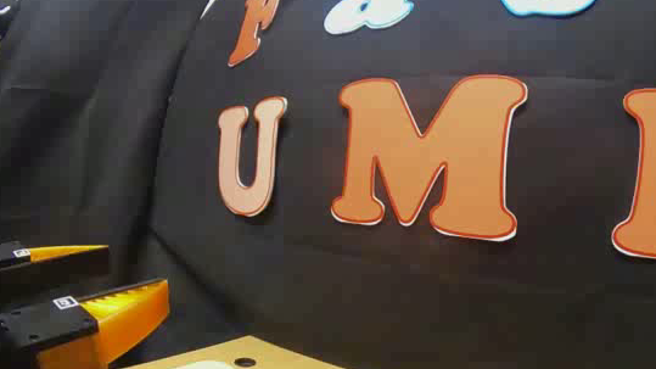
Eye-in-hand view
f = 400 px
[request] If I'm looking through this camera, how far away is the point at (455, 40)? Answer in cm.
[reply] 63.4 centimetres
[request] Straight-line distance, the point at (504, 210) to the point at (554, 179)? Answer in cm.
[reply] 9.4 centimetres
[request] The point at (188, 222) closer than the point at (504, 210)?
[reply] nope
